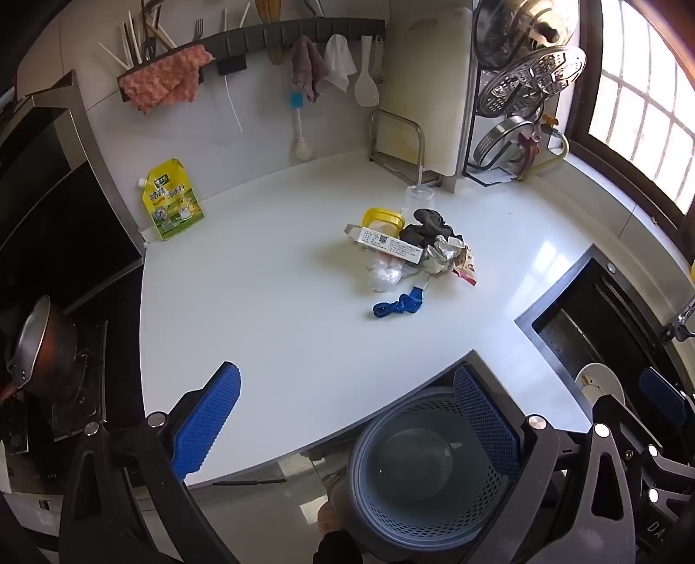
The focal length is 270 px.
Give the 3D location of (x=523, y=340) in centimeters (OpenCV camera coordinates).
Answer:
(27.1, 7.7, 34.0)

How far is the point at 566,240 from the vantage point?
482 mm

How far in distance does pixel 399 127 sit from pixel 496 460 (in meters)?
0.653

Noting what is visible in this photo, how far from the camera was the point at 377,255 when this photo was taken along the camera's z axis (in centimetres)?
41.1

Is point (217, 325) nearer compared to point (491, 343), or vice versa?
point (491, 343)

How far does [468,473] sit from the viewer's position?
1.400 feet

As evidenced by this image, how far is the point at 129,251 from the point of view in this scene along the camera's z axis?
468mm

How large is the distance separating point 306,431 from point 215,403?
0.240m

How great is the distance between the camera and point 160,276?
0.465 metres

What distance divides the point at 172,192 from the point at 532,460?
27.77 inches

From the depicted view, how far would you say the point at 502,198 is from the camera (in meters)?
0.582

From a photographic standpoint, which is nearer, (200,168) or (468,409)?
(468,409)

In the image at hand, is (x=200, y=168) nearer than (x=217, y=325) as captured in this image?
No

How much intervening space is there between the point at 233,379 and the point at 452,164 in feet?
1.780

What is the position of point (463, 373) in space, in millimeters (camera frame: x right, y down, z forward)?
(47, 33, 96)

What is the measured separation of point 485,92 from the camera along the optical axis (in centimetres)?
35.3

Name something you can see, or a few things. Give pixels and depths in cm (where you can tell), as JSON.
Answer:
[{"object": "white carton", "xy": [388, 242], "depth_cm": 39.7}, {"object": "red wrapper", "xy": [464, 266], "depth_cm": 37.4}, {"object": "yellow lid", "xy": [382, 216], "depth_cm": 41.8}, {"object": "rack", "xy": [421, 150], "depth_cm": 50.5}, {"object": "black crumpled bag", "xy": [428, 226], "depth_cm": 39.7}, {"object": "clear cup", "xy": [419, 198]}]

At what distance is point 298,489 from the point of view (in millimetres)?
824
